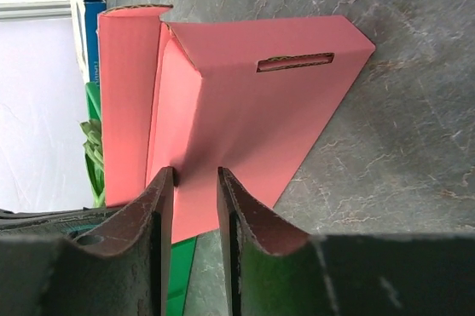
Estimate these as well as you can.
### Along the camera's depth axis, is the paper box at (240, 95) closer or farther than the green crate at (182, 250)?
closer

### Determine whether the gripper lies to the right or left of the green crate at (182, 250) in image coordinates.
right

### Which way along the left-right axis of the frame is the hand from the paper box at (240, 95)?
left

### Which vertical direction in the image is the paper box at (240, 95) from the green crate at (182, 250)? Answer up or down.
up

